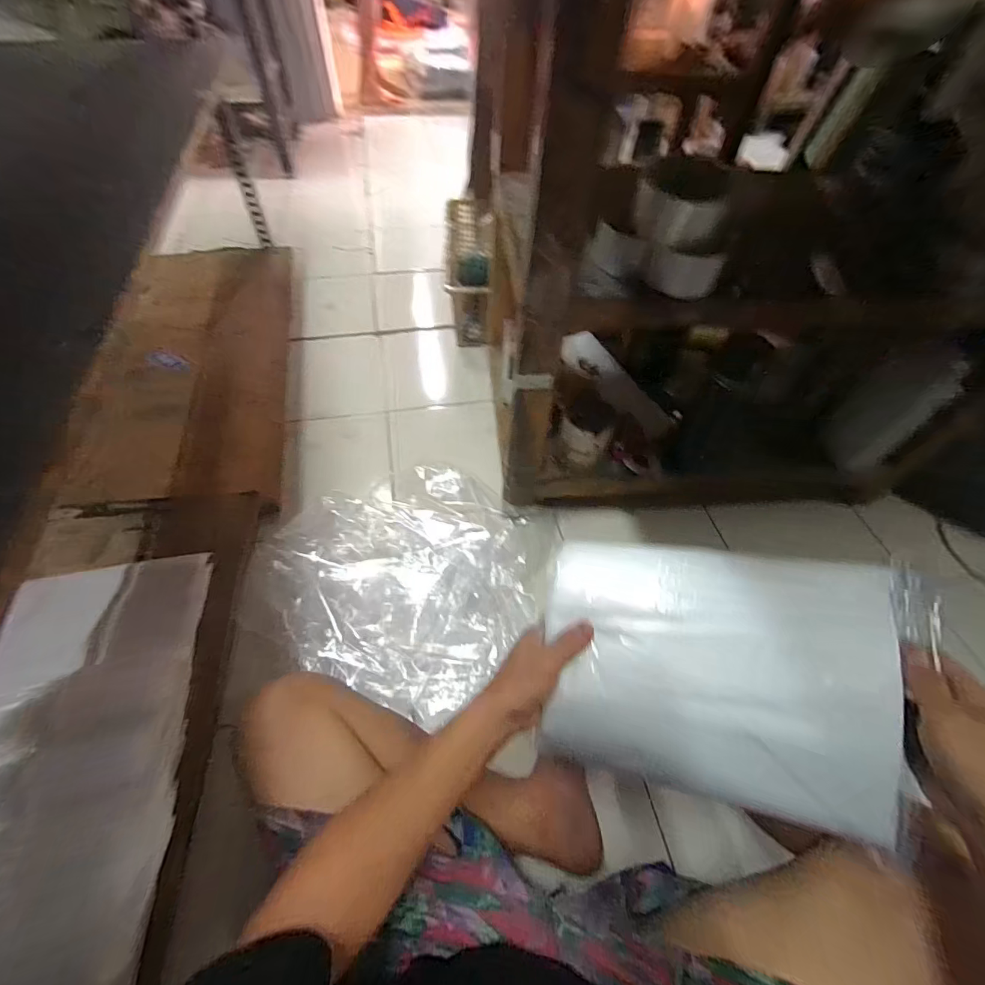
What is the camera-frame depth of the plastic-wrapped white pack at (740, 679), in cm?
39.0
